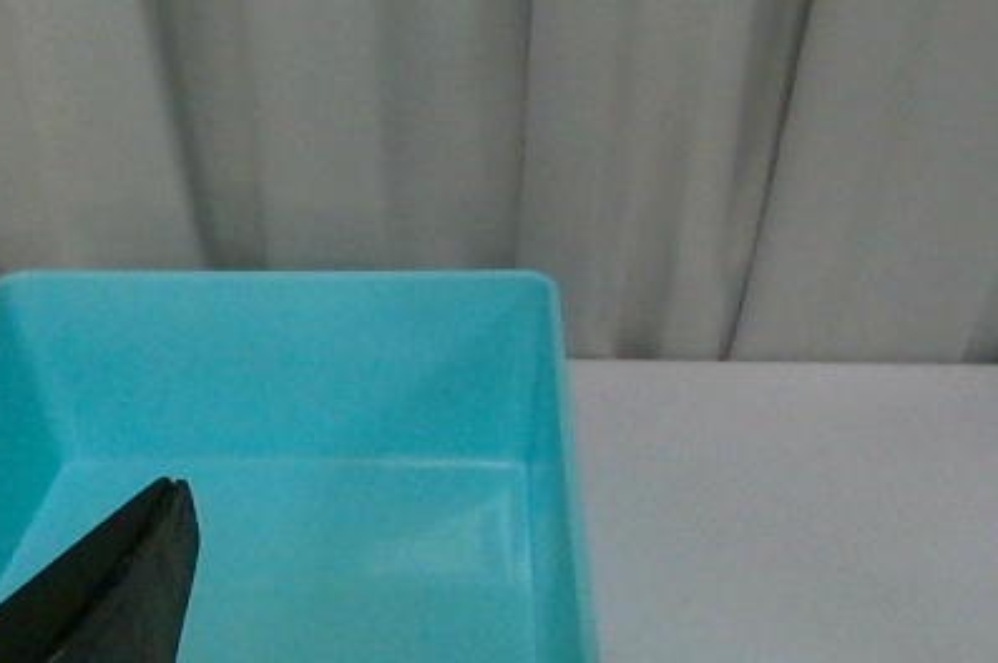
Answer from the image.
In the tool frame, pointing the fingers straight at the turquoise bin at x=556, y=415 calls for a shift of 1 cm to the right and 15 cm down.
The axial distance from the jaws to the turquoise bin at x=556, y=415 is 21 cm.
